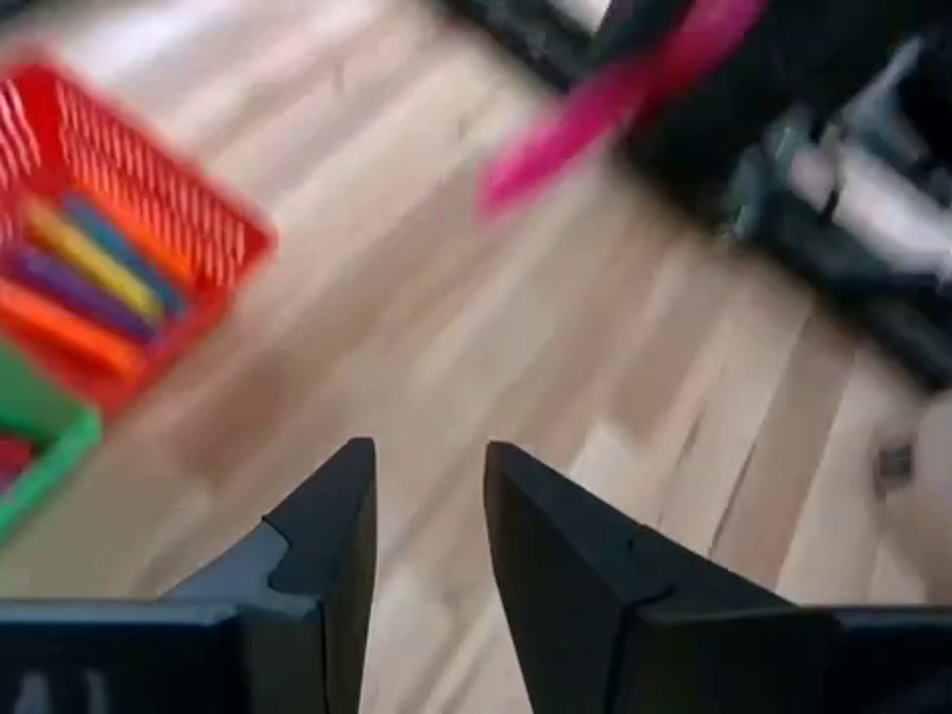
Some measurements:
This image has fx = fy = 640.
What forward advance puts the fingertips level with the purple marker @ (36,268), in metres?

0.205 m

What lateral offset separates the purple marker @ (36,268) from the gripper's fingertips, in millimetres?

left 177 mm

